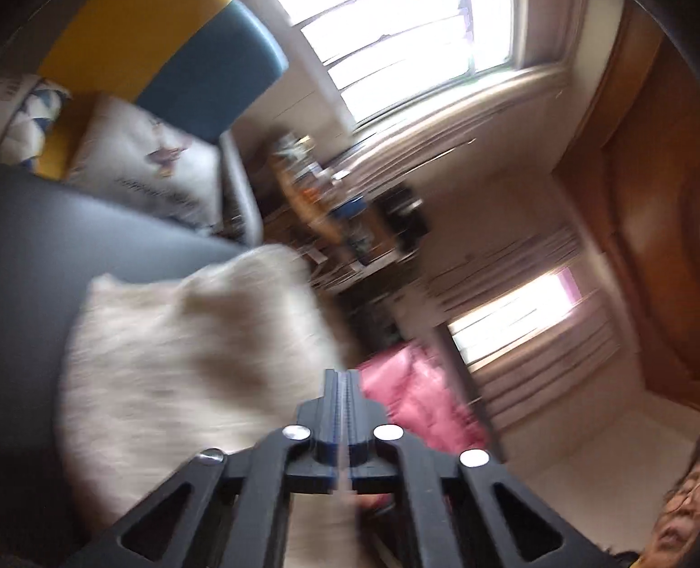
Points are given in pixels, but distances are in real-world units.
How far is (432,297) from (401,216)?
103.8cm

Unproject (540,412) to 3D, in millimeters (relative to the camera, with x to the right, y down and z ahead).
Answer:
(2386, 1534, 2624)

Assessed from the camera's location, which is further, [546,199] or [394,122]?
[546,199]

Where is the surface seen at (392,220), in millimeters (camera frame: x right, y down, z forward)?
(428, -649, 2795)

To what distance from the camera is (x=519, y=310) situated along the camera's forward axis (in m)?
2.904

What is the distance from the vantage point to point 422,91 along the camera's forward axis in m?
1.527

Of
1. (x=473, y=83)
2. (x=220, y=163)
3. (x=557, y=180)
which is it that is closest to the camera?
(x=220, y=163)

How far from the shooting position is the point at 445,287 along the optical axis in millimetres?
3193

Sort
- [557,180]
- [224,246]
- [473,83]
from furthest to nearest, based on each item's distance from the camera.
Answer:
[557,180] → [473,83] → [224,246]

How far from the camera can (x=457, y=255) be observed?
10.262 feet

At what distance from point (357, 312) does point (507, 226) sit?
2.046m

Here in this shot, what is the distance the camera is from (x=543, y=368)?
2.695m

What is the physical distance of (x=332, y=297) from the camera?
2834 millimetres

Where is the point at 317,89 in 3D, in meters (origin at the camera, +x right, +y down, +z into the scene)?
(-0.158, -1.011, 1.198)

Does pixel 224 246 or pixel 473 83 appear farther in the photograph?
pixel 473 83

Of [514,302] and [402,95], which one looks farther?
[514,302]

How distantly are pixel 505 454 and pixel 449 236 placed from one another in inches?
113.69

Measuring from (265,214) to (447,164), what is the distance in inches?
67.61

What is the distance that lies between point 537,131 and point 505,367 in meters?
2.655

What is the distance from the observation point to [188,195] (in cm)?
69.5

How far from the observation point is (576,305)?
2525 mm

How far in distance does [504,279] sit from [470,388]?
4.385 feet

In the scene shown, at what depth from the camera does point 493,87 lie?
1.342 meters
